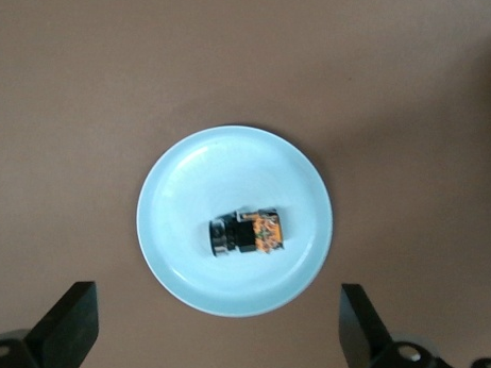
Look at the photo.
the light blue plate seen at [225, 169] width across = 7.3 inches
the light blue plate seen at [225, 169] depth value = 15.6 inches
